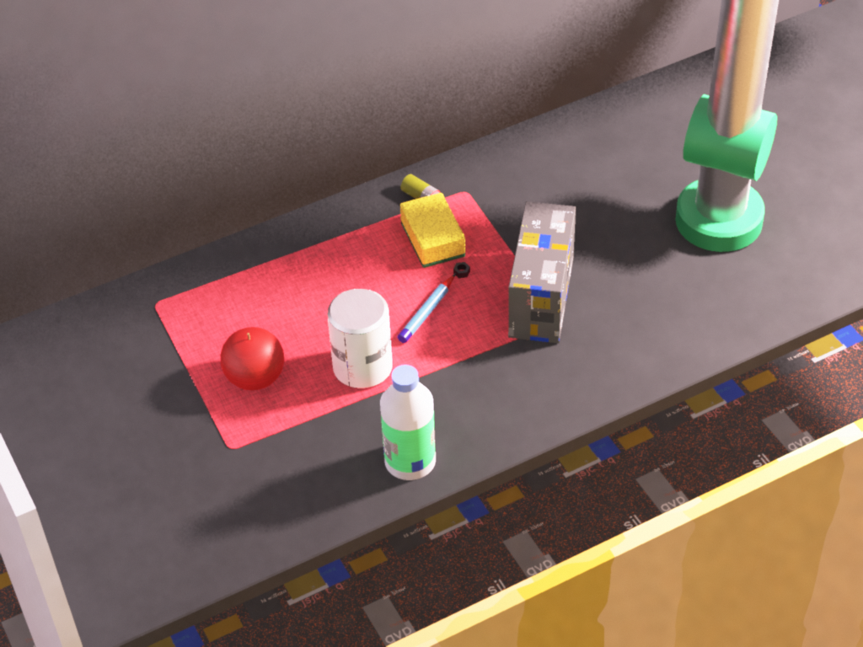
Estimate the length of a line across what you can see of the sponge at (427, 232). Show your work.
True size ≈ 6.6 cm
Edges: (410, 241), (454, 219)
Size in the image = sqrt((454 - 410)^2 + (241 - 219)^2) = 49 px
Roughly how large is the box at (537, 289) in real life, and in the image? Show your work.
True size ≈ 17.8 cm
Edges: (529, 340), (552, 204)
Size in the image = sqrt((552 - 529)^2 + (340 - 204)^2) = 138 px
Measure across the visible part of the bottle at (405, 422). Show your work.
True size ≈ 5.9 cm
Edges: (382, 423), (433, 421)
Size in the image = sqrt((433 - 382)^2 + (423 - 421)^2) = 51 px
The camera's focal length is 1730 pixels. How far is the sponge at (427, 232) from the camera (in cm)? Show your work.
Depth = focal length * true size / size in the image = 1730 * 6.6 / 49 = 233.0 cm
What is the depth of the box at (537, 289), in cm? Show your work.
Depth = focal length * true size / size in the image = 1730 * 17.8 / 138 = 223.1 cm
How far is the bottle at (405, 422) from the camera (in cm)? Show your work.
Depth = focal length * true size / size in the image = 1730 * 5.9 / 51 = 200.1 cm
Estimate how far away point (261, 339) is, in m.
2.113
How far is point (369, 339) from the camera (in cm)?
208.0
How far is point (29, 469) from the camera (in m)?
2.082
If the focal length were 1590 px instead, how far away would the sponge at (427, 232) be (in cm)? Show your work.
Depth = focal length * true size / size in the image = 1590 * 6.6 / 49 = 214.2 cm
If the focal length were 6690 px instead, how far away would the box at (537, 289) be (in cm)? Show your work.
Depth = focal length * true size / size in the image = 6690 * 17.8 / 138 = 862.9 cm
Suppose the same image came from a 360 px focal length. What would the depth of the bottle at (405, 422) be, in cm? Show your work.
Depth = focal length * true size / size in the image = 360 * 5.9 / 51 = 41.6 cm
